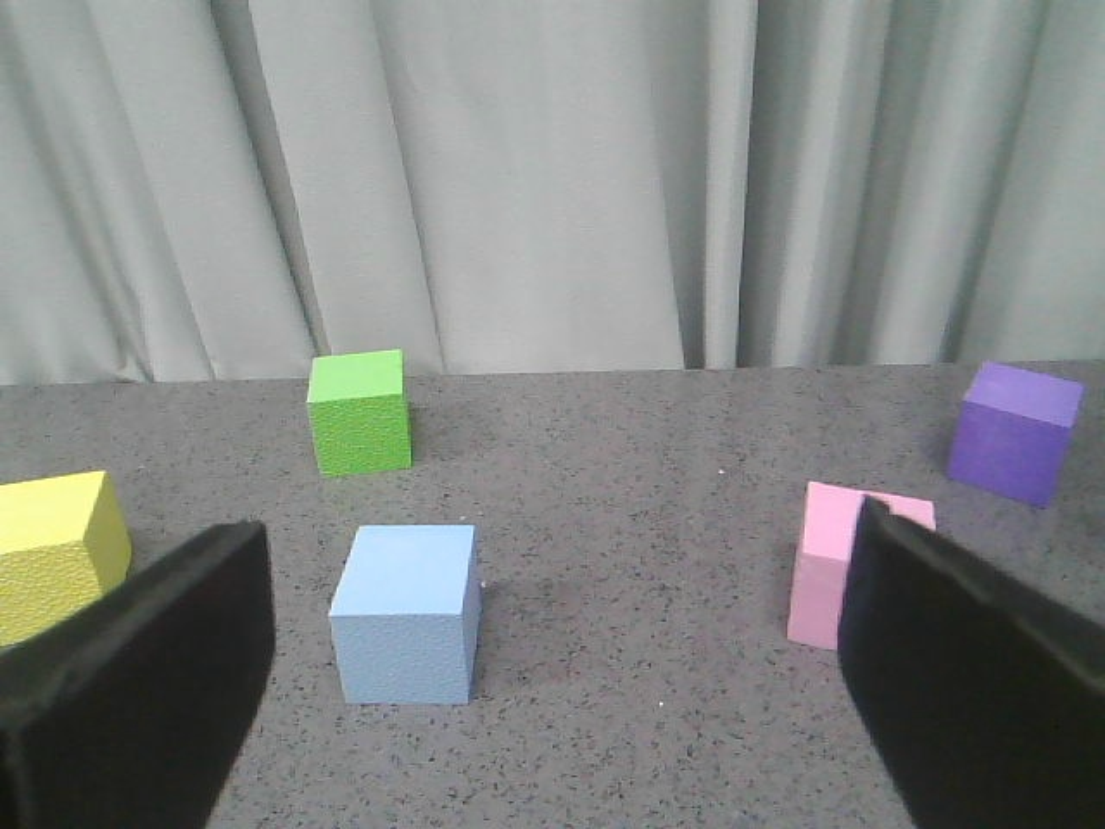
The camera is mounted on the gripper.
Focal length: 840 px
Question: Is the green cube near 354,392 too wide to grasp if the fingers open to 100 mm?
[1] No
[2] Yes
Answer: 1

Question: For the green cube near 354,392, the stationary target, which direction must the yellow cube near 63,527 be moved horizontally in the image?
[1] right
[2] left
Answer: 1

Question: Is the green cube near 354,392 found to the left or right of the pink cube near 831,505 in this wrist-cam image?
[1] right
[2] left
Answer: 2

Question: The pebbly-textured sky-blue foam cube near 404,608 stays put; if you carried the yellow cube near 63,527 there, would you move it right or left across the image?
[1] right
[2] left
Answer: 1

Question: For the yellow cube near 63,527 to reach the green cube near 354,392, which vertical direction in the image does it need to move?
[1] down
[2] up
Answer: 2

